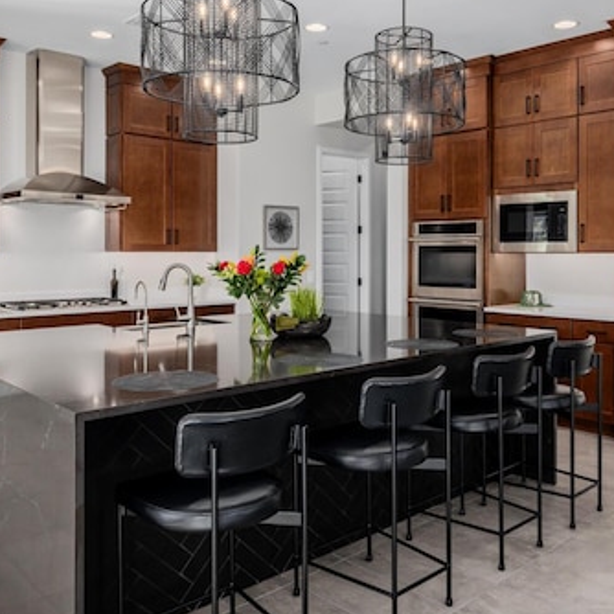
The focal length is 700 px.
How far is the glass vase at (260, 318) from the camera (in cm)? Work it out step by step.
Endpoints: (260, 297), (262, 341)
True size ≈ 21.1 cm
Size in the image = √((262 - 260)² + (341 - 297)²) = 44 px
Distance from the camera = focal length · true size / size in the image = 700 · 21.1 / 44 = 335.7 cm
